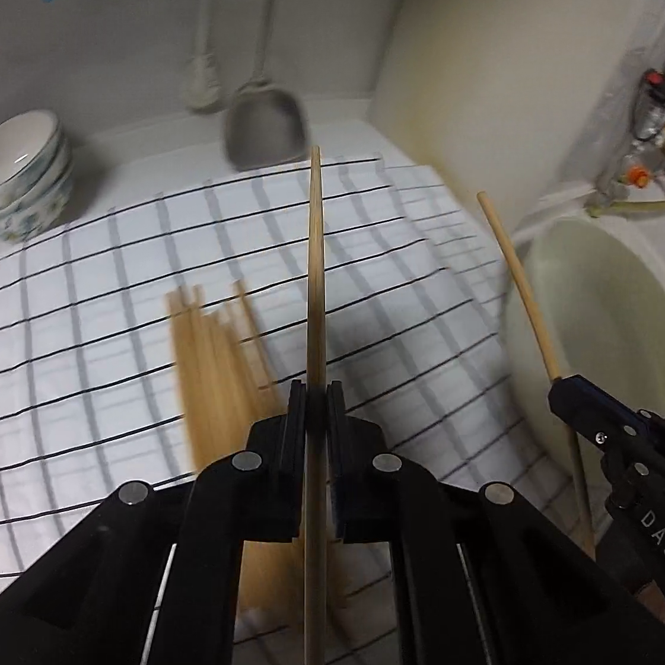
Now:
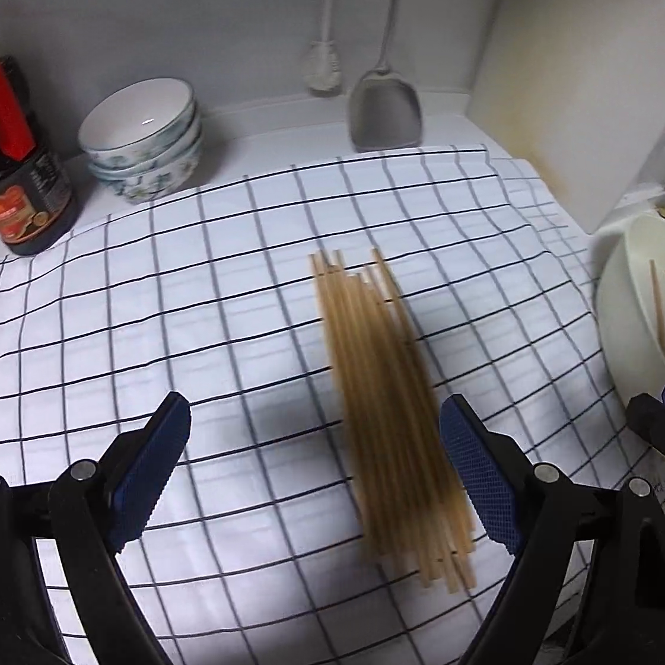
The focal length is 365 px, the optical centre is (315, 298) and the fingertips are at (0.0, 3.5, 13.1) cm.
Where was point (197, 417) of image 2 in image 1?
[59, 468]
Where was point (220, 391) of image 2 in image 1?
[78, 441]
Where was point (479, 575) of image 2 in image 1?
[355, 628]
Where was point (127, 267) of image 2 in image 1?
[2, 312]
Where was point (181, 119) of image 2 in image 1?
[42, 157]
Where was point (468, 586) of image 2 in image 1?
[348, 639]
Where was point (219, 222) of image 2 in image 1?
[84, 262]
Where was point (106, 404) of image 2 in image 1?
out of view
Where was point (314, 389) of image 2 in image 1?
[165, 439]
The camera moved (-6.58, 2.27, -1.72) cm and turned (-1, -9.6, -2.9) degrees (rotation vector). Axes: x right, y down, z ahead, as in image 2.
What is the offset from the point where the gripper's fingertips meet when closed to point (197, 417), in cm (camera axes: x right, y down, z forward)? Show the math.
Match in image 1: (59, 468)
Lens distortion: too large to triangulate
Depth ≈ 22.8 cm
Right of the camera ≈ -7.9 cm
Down from the camera ≈ 8.1 cm
From the fingertips = (right, down, depth) − fingertips = (-7.9, 8.1, 22.8) − (0.0, 3.5, 13.1) = (-7.9, 4.6, 9.7) cm
Between the fingers? no
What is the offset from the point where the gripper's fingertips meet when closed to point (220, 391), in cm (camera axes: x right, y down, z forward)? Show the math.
Match in image 1: (78, 441)
Lens distortion: too large to triangulate
Depth ≈ 24.1 cm
Right of the camera ≈ -6.5 cm
Down from the camera ≈ 6.4 cm
From the fingertips = (right, down, depth) − fingertips = (-6.5, 6.4, 24.1) − (0.0, 3.5, 13.1) = (-6.5, 2.9, 11.0) cm
Between the fingers? no
